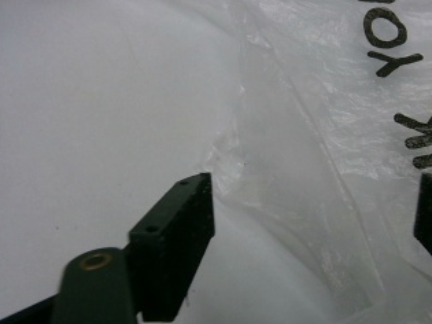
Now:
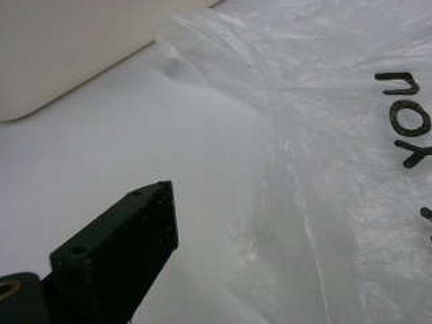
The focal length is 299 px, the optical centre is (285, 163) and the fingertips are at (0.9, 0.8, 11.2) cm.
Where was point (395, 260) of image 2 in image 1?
[367, 163]
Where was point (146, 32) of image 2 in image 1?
out of view
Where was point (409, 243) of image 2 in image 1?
[382, 147]
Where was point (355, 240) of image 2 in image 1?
[325, 147]
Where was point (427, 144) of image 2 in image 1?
[401, 55]
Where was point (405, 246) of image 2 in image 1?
[377, 150]
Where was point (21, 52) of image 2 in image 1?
out of view
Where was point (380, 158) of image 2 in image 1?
[352, 68]
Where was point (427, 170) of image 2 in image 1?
[401, 78]
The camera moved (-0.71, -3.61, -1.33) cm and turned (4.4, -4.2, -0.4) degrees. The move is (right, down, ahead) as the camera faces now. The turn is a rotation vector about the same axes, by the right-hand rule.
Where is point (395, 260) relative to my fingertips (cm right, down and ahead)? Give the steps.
Match in image 1: (367, 163)
Lens distortion: small
With the camera's turn undone = (367, 163) rotated by (-4.4, 4.2, 0.4) degrees = (391, 187)
Parallax in y = 187 - 260 = -73 px
Pixels from centre = 187 - 163 = 24 px
Depth = (focal length * move down - pixels from centre * move ahead) / parallax = (299 * (-3.61) - 24 * (-1.33)) / (-73) = (-1079.39 - (-31.92)) / (-73) = -1047.47 / (-73) = 14.3 cm
Right of the camera = (x - centre x) * depth / focal length = (395 - 285) * 14.3 / 299 = 5.3 cm
Down from the camera = (y - centre y) * depth / focal length = (260 - 163) * 14.3 / 299 = 4.6 cm
From the fingertips = (right, down, depth) - fingertips = (5.3, 4.6, 14.3) - (0.9, 0.8, 11.2) = (4.4, 3.8, 3.1) cm
Between the fingers? no
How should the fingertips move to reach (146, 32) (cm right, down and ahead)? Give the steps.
Match in image 1: out of view, so can't triangulate
Depth by eye ≈ 24.4 cm
Right of the camera ≈ -11.5 cm
Down from the camera ≈ -10.8 cm
From the fingertips = (right, down, depth) - fingertips = (-11.5, -10.8, 24.4) - (0.9, 0.8, 11.2) = (-12.4, -11.6, 13.2) cm
Between the fingers? no
